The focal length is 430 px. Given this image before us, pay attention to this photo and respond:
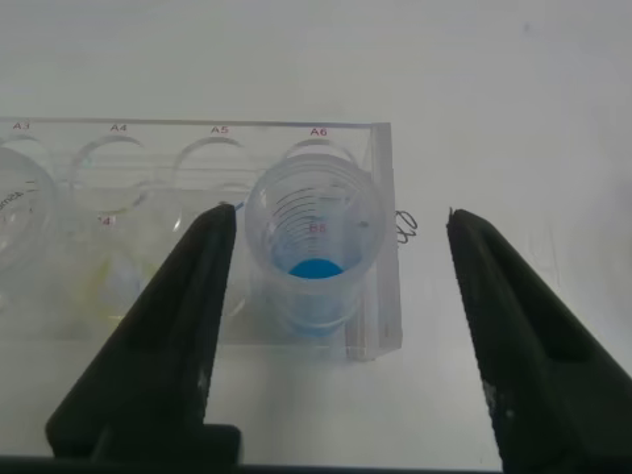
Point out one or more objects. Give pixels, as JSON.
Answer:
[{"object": "clear tube rack", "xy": [137, 171]}]

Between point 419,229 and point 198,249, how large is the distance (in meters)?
0.146

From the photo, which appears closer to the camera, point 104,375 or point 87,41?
point 104,375

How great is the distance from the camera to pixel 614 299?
21.5cm

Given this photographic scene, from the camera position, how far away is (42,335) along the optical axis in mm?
197

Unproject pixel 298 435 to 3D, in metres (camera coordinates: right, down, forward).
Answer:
(-0.008, 0.088, 0.188)

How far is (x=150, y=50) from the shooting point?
254 millimetres

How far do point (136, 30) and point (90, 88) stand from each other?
1.87 inches

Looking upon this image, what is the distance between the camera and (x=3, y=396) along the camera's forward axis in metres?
0.188

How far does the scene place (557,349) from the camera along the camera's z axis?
82 mm

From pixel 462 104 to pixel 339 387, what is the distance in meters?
0.172

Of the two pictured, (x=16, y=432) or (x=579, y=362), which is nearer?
(x=579, y=362)

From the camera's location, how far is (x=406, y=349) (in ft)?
0.665

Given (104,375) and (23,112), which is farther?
(23,112)

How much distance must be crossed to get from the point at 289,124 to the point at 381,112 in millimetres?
53

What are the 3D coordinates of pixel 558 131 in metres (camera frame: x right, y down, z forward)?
(0.138, -0.060, 0.246)

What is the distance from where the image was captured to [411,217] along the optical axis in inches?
8.84

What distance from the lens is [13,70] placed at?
9.66 inches
